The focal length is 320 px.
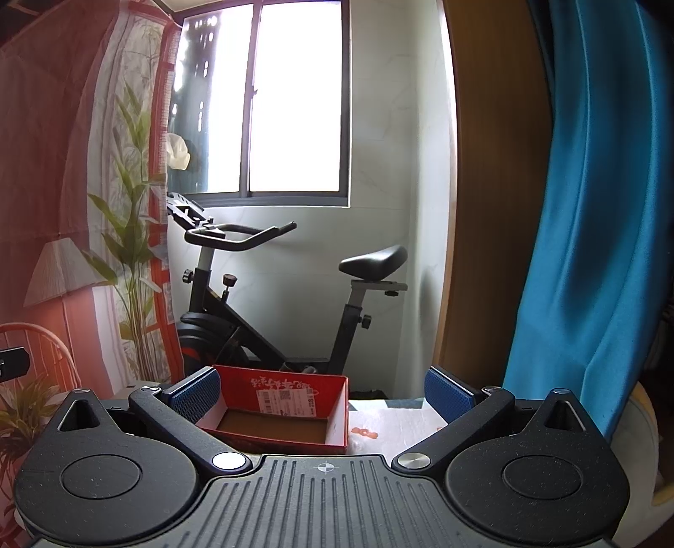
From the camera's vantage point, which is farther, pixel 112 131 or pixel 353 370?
pixel 353 370

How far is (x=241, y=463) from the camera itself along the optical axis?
0.061m

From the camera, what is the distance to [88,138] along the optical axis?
1.718 ft

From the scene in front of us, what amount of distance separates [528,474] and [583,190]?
0.532 meters

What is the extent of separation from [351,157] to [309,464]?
1379mm

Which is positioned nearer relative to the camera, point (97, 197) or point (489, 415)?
point (489, 415)

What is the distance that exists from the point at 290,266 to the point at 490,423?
1.352m

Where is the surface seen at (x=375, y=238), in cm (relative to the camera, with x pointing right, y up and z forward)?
(22.8, 24.4, 135.4)

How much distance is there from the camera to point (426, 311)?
1.027m

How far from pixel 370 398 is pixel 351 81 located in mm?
1505

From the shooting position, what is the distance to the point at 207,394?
12.8 centimetres

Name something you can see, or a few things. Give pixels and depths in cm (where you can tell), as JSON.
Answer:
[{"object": "blue curtain", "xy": [590, 211]}, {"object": "wooden panel", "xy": [485, 211], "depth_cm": 70.6}]

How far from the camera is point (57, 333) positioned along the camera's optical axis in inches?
19.52

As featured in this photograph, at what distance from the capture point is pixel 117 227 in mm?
706

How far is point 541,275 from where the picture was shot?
47.2 cm

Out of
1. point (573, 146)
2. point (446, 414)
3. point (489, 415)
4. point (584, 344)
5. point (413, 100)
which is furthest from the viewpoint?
point (413, 100)

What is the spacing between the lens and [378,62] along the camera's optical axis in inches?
44.90

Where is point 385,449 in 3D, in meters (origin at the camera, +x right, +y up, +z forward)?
(0.130, -0.329, 0.601)
